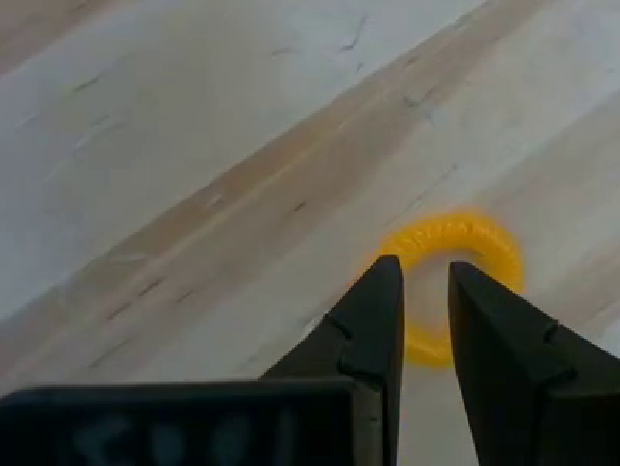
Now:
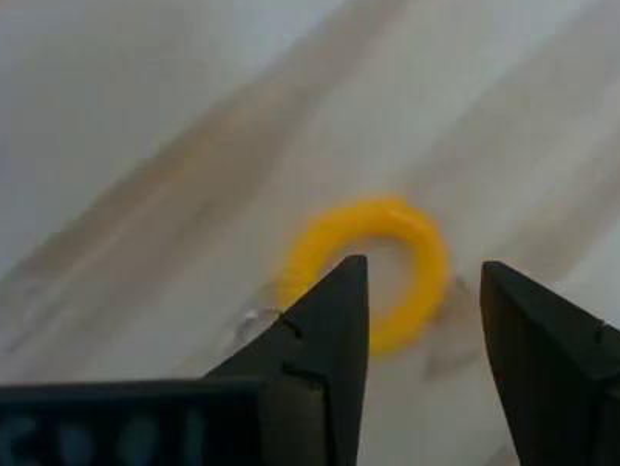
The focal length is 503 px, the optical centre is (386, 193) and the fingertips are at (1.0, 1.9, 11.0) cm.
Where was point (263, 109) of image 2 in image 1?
[364, 119]
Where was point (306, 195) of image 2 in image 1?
[395, 205]
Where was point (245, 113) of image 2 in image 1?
[345, 122]
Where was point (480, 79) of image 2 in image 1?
[577, 106]
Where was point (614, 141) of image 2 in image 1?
out of view
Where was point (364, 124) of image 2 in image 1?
[460, 140]
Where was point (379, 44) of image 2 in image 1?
[487, 62]
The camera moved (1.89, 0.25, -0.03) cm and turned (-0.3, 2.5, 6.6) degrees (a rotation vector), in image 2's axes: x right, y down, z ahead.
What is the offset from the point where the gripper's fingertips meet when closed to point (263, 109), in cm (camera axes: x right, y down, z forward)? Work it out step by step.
Same point in image 1: (364, 119)
Lens distortion: small
With the camera's turn undone = (364, 119) rotated by (0.3, -2.5, -6.6) degrees = (333, 120)
Parallax in x = 333 - 263 = 70 px
Pixels from centre = 333 - 386 = -53 px
Depth = (focal length * move right - pixels from centre * move ahead) / parallax = (503 * 1.89 - (-53) * (-0.03)) / 70 = (950.67 - 1.59) / 70 = 949.08 / 70 = 13.6 cm
Right of the camera = (x - centre x) * depth / focal length = (263 - 386) * 13.6 / 503 = -3.3 cm
Down from the camera = (y - centre y) * depth / focal length = (109 - 193) * 13.6 / 503 = -2.3 cm
Offset = (right, down, depth) - fingertips = (-3.3, -2.3, 13.6) - (1.0, 1.9, 11.0) = (-4.3, -4.2, 2.6) cm
If I closed now, would that point be between the fingertips? no
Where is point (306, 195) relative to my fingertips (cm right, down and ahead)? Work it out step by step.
Same point in image 1: (395, 205)
Lens distortion: small
With the camera's turn undone = (395, 205) rotated by (0.3, -2.5, -6.6) degrees = (374, 203)
Parallax in x = 374 - 306 = 68 px
Pixels from centre = 374 - 386 = -12 px
Depth = (focal length * move right - pixels from centre * move ahead) / parallax = (503 * 1.89 - (-12) * (-0.03)) / 68 = (950.67 - 0.36) / 68 = 950.31 / 68 = 14.0 cm
Right of the camera = (x - centre x) * depth / focal length = (306 - 386) * 14.0 / 503 = -2.2 cm
Down from the camera = (y - centre y) * depth / focal length = (195 - 193) * 14.0 / 503 = 0.1 cm
Offset = (right, down, depth) - fingertips = (-2.2, 0.1, 14.0) - (1.0, 1.9, 11.0) = (-3.2, -1.8, 3.0) cm
If I closed now, would that point be between the fingertips? no
